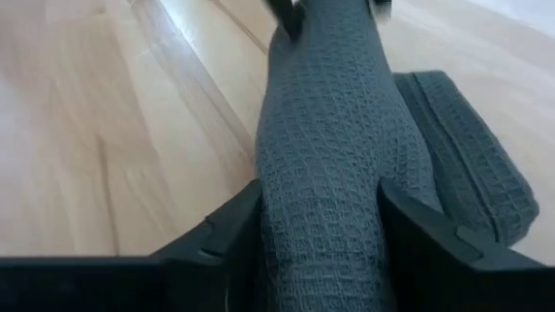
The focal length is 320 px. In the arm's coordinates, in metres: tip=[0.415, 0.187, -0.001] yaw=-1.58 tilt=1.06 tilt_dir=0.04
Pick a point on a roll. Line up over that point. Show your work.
Roll: pixel (321, 186)
Going straight down, the gripper lands at: (324, 192)
Offset right in the picture ≈ -0.002 m
Offset up in the picture ≈ -0.009 m
Picture right, in the arm's axes = (cos(yaw), sin(yaw)) = (cos(-1.58), sin(-1.58)) = (-0.009, -1.000)
Picture up, in the arm's axes = (-sin(yaw), cos(yaw)) = (1.000, -0.009)
Move = offset right · picture right + offset up · picture up = -0.002 · (-0.009, -1.000) + (-0.009) · (1.000, -0.009) = (-0.009, 0.002) m
New position = tip + move = (0.415, 0.187) + (-0.009, 0.002) = (0.406, 0.189) m
Distance to move = √((-0.009)² + 0.002²) = 0.009 m
Lined up already (within 0.02 m)? 0.009 < 0.02, so yes
